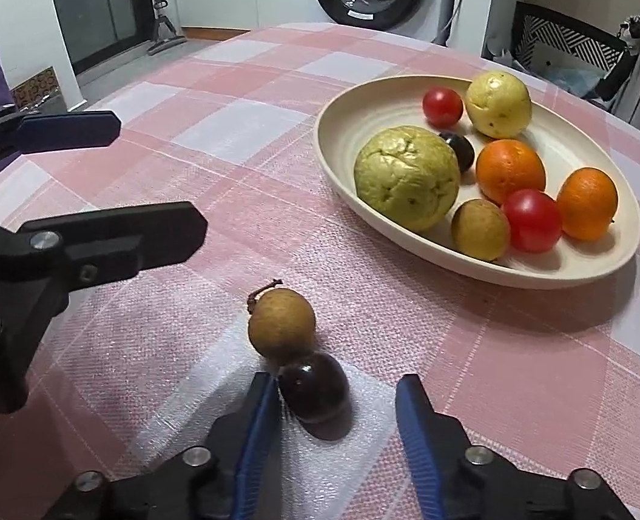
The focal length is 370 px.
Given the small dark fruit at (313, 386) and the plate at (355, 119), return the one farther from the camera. The plate.
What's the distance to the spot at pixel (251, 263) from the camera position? Approximately 16.6 cm.
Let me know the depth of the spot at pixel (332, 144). Approximately 20.1 cm.
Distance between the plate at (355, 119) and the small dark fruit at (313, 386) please Approximately 17.9 cm.
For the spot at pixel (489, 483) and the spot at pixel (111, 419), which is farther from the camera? The spot at pixel (111, 419).
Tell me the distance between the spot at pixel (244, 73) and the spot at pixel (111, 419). Approximately 32.1 cm.
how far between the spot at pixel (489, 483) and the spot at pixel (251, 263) Approximately 13.2 cm.
